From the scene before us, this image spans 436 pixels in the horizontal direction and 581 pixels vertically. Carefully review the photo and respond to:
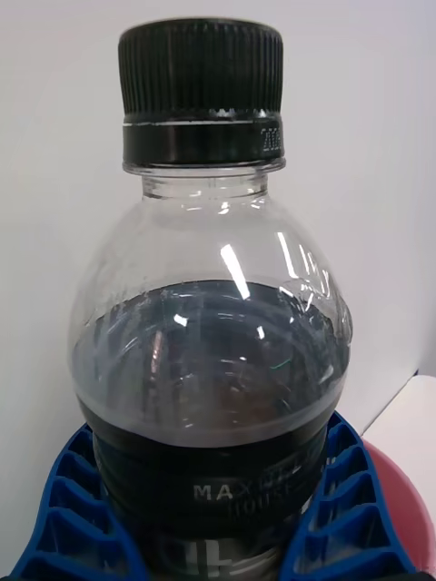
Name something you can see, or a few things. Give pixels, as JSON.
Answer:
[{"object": "bottle", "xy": [209, 345]}, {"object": "pink bin", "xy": [403, 508]}]

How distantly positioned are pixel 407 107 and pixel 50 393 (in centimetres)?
42.9

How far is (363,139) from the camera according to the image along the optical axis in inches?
13.31

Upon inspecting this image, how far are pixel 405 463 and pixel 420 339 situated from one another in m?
0.250

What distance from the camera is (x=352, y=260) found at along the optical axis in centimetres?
39.6

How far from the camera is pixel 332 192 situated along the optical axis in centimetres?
32.9

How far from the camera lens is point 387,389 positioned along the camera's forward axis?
63.4 cm

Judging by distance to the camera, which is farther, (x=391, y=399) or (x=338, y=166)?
(x=391, y=399)

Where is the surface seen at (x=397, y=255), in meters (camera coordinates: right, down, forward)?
(0.247, -0.050, 0.486)

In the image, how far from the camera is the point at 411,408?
66.2 cm

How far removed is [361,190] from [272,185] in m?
0.146

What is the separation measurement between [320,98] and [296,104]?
0.098ft

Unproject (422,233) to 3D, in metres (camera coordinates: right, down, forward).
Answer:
(0.309, -0.088, 0.532)

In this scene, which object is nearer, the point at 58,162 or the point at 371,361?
the point at 58,162

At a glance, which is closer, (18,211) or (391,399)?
(18,211)

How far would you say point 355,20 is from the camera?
0.913ft

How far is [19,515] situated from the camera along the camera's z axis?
0.193m

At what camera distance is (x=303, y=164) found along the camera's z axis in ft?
0.942
